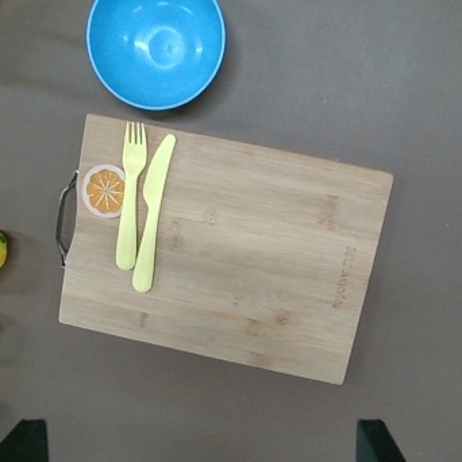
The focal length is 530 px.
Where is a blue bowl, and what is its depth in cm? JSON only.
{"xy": [156, 34], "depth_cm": 53.2}
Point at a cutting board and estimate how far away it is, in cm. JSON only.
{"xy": [269, 233], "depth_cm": 55.6}
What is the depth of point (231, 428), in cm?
60.9
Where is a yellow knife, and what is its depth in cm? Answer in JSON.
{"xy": [156, 178], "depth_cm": 55.2}
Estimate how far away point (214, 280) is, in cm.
56.9
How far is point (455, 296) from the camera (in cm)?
56.3
